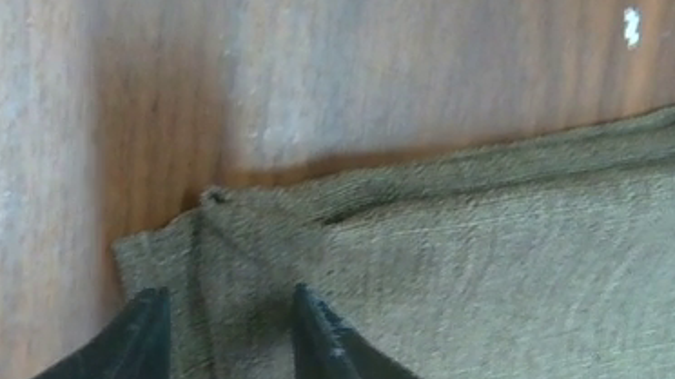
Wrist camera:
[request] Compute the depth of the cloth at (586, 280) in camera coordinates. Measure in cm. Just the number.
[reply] 17.0
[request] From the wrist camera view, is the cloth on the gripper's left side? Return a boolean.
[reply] False
